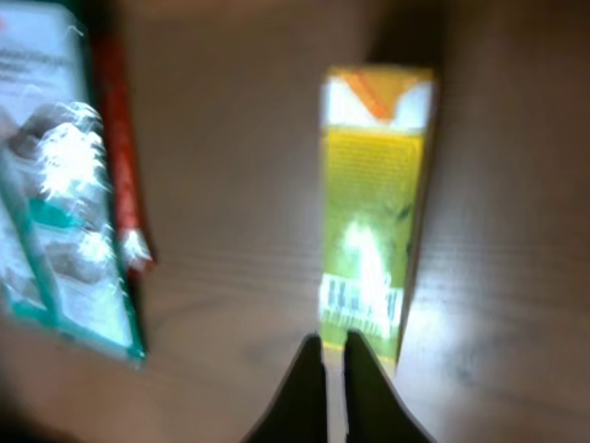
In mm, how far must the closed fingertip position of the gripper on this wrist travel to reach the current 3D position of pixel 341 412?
210

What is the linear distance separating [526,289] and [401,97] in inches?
5.05

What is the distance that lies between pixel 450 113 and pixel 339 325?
110 mm

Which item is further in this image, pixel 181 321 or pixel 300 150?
pixel 181 321

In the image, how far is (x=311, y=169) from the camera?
0.22m

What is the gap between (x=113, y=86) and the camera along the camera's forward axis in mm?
246

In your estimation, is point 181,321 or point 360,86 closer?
point 360,86

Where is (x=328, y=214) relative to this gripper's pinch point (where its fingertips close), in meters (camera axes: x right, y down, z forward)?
(0.007, -0.037, 0.068)

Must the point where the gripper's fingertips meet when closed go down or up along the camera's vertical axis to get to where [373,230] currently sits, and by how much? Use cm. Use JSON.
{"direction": "up", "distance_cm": 3.1}

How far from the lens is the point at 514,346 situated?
210 mm

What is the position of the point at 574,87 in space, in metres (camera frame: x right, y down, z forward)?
(0.118, -0.056, 0.157)

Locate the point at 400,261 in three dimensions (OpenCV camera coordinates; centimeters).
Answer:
(4.2, 1.6, 15.8)

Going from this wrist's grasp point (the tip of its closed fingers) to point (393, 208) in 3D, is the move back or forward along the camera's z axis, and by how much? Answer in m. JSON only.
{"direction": "forward", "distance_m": 0.056}

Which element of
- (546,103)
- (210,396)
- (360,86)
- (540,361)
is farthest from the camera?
(210,396)

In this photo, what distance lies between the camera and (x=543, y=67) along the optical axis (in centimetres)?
15.9

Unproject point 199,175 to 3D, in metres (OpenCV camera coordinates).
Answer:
(-0.057, -0.028, 0.247)

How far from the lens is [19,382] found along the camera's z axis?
432 millimetres

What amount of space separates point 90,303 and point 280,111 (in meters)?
0.20

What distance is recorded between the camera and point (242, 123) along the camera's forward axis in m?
0.22

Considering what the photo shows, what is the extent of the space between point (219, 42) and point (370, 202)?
0.408 ft

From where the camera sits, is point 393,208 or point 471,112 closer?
point 393,208

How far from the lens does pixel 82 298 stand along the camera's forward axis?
0.984 feet

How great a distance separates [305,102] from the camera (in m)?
0.20

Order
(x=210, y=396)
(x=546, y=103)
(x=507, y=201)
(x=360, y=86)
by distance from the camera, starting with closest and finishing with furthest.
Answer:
(x=360, y=86), (x=546, y=103), (x=507, y=201), (x=210, y=396)

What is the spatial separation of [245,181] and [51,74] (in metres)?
0.11

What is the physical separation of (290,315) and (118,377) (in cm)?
19.7

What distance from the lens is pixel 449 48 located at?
0.560 ft
